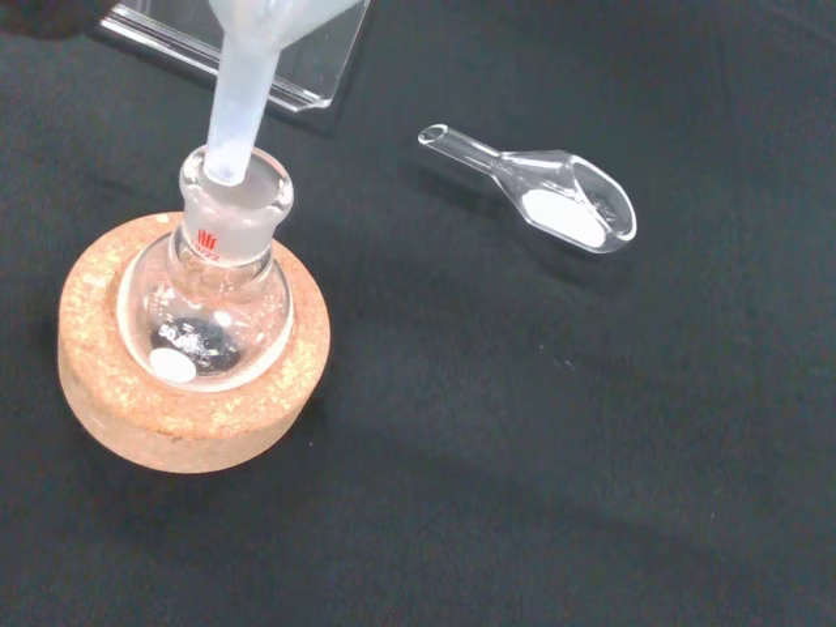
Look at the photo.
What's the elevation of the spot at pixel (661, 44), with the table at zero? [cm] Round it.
0

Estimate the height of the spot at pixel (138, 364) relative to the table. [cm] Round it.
3

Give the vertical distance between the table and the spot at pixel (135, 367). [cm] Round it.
3

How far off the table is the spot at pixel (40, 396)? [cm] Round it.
0

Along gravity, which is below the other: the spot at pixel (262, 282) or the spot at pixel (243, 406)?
spot at pixel (243, 406)

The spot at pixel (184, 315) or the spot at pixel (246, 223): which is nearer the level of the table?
spot at pixel (184, 315)

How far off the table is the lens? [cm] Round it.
24

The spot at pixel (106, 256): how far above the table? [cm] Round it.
3

